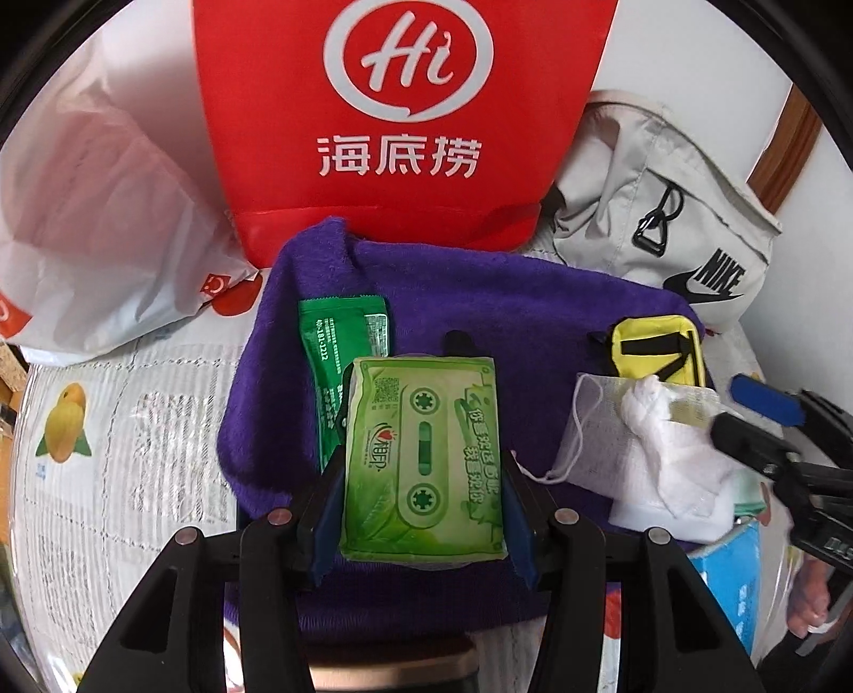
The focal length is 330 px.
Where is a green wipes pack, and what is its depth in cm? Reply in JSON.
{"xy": [421, 499], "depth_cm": 9.4}
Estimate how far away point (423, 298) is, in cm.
21.5
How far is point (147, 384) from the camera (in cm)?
16.3
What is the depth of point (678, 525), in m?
0.125
